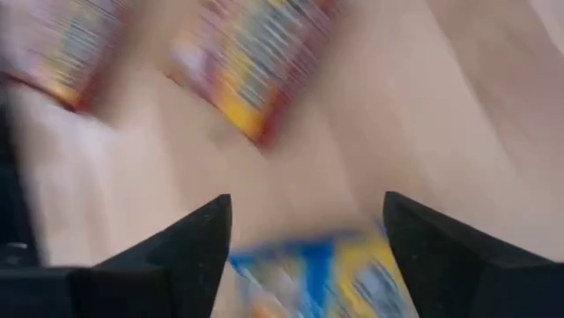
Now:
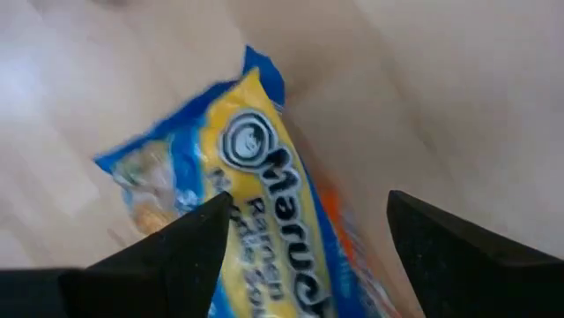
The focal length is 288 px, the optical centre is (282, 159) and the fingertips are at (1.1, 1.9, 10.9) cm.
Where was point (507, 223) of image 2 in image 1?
out of view
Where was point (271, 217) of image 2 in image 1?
out of view
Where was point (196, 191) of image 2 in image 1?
[319, 304]
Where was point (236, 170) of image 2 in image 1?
[362, 298]
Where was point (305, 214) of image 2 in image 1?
out of view
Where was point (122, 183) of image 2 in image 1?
[244, 276]
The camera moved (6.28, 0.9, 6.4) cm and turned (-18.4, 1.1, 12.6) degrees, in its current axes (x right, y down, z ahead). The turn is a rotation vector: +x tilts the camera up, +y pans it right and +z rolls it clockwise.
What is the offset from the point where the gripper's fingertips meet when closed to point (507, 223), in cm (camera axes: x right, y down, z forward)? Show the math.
Match in image 1: out of view, so can't triangulate
Estimated depth ≈ 12.2 cm
Right of the camera = (x - centre x) · depth / focal length = (507 - 282) · 12.2 / 288 = 9.5 cm
Down from the camera = (y - centre y) · depth / focal length = (223 - 159) · 12.2 / 288 = 2.7 cm
Offset = (right, down, depth) - fingertips = (9.5, 2.7, 12.2) - (1.1, 1.9, 10.9) = (8.4, 0.8, 1.3) cm
Would closing now pinch that exact spot? no
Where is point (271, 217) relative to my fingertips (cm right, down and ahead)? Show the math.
Match in image 1: out of view, so can't triangulate
Estimated depth ≈ 10.1 cm
Right of the camera = (x - centre x) · depth / focal length = (271 - 282) · 10.1 / 288 = -0.4 cm
Down from the camera = (y - centre y) · depth / focal length = (217 - 159) · 10.1 / 288 = 2.0 cm
Offset = (right, down, depth) - fingertips = (-0.4, 2.0, 10.1) - (1.1, 1.9, 10.9) = (-1.5, 0.1, -0.8) cm
Would closing now pinch that exact spot? yes
